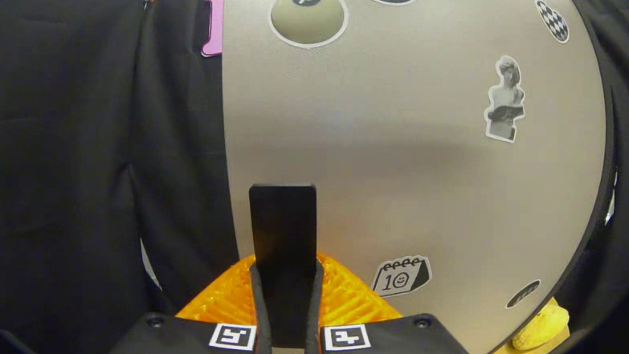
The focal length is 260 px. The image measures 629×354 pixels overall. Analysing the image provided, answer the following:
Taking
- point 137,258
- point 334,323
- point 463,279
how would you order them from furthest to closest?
point 137,258
point 463,279
point 334,323

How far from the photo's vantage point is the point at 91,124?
68.0 cm

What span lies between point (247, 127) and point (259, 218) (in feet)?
0.201

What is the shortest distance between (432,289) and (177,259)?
3.670ft

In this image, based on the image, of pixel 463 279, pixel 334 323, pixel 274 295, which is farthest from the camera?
pixel 463 279

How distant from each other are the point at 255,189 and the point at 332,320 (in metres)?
0.071

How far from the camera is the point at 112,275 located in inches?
30.02

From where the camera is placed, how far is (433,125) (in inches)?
5.47

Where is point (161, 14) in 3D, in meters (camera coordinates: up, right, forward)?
(0.837, -0.692, 0.790)

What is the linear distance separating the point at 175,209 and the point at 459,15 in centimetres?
107.9

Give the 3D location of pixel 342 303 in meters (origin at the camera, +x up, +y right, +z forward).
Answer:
(-0.060, 0.013, 0.094)

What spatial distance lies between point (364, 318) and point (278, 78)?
0.466 ft

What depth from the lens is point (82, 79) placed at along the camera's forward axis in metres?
0.606

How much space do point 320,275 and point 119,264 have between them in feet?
3.708

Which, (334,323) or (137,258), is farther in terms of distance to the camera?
(137,258)

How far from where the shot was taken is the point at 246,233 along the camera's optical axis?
0.147m

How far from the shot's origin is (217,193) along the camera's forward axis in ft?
2.972

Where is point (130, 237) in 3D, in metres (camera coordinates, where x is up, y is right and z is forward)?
(-0.318, -0.763, 0.857)

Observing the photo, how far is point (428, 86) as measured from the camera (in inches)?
5.23

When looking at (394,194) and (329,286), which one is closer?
(329,286)

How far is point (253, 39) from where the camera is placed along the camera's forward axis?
0.425ft

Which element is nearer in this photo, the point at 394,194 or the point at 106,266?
the point at 394,194

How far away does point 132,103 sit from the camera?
83.3 cm
